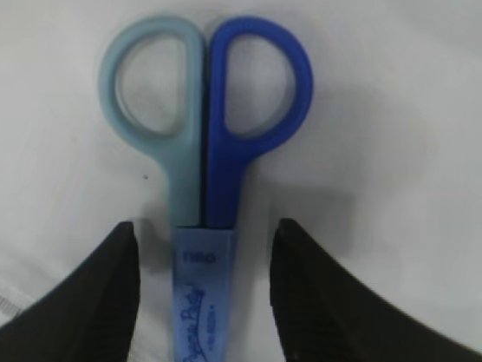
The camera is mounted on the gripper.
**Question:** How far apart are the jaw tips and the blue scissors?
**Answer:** about 2.2 cm

